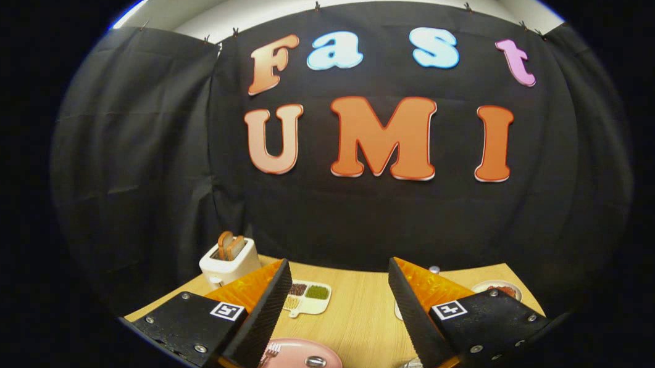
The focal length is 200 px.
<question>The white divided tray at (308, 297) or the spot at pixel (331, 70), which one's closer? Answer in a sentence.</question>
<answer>Of the spot at pixel (331, 70) and the white divided tray at (308, 297), the camera is closer to the white divided tray at (308, 297).</answer>
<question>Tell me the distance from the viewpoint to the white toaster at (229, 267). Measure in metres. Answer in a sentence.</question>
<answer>The camera depth at the white toaster at (229, 267) is 0.437 m.</answer>
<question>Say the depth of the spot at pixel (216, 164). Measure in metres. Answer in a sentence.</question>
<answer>The photo places the spot at pixel (216, 164) at a depth of 0.961 m.</answer>
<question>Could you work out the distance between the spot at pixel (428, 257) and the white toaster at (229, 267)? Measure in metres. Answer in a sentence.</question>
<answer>distance from the spot at pixel (428, 257) to the white toaster at (229, 267) is roughly 0.688 m</answer>
